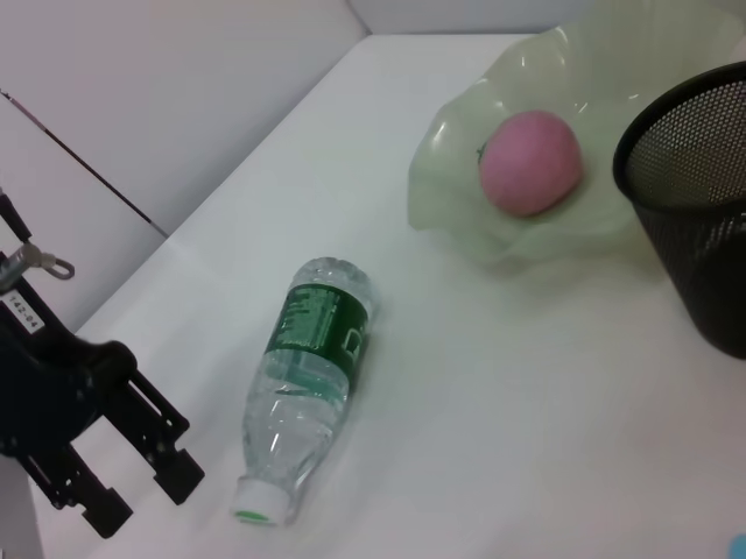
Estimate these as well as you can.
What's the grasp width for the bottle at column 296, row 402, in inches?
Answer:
~2.3 inches
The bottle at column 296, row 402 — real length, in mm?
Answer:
~177 millimeters
